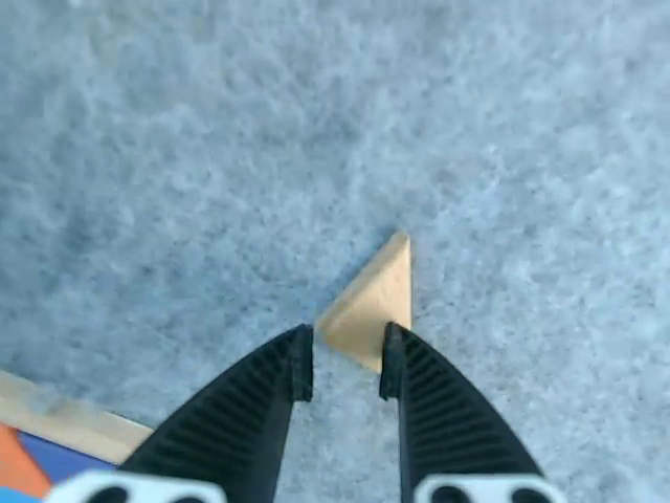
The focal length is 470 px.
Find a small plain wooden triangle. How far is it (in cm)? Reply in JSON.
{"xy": [376, 302], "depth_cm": 12.0}
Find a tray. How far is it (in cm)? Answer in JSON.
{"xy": [58, 422], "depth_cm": 13.4}
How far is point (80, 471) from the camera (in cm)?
14.2
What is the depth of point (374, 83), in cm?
10.1
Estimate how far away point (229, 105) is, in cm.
10.3
